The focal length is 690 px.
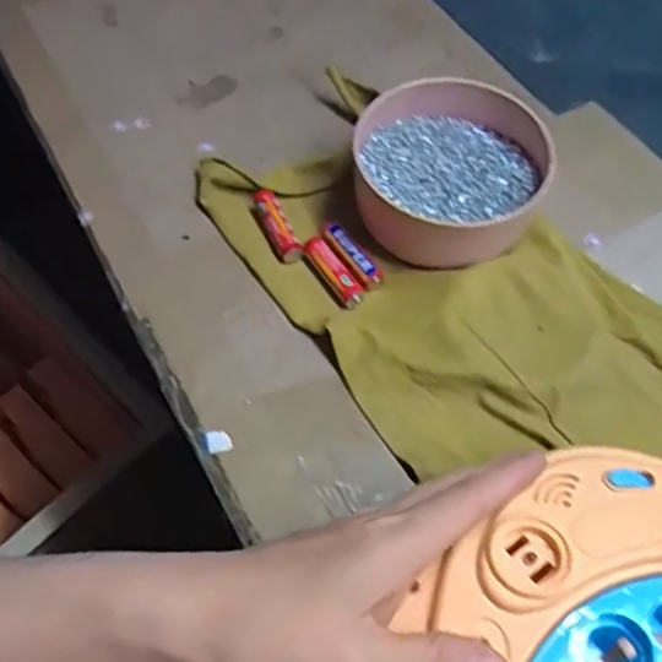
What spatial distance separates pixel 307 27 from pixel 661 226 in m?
0.284

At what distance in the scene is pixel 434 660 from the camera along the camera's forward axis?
24.4 cm

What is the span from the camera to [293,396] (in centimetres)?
37.1

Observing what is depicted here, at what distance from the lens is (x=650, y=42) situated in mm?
528

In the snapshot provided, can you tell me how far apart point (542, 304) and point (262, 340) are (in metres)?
0.156

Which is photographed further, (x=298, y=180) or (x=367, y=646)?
(x=298, y=180)

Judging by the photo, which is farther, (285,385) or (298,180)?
(298,180)

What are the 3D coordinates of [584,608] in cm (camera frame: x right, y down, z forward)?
(9.9, 10.9, 27.2)

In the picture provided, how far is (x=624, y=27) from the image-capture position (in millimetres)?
539

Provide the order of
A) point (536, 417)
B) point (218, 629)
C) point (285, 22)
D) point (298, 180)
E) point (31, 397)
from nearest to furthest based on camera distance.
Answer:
point (218, 629), point (536, 417), point (298, 180), point (285, 22), point (31, 397)

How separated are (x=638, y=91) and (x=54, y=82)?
1.350 feet

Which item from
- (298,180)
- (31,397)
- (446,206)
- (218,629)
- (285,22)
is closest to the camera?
(218,629)

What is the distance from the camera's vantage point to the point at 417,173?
0.413 metres

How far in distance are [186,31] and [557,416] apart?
38.2 cm

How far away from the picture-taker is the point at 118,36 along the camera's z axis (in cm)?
51.7

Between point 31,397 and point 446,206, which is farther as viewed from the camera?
point 31,397

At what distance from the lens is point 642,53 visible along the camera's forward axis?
52.2 cm

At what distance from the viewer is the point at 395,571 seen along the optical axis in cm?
25.0

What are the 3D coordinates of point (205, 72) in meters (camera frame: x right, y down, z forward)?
(-0.090, -0.185, 0.498)

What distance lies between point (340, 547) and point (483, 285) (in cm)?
18.8

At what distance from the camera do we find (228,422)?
1.186ft

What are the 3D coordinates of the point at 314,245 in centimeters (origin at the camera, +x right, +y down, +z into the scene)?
(-1.0, -5.0, 40.8)

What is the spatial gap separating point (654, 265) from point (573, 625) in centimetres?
23.4
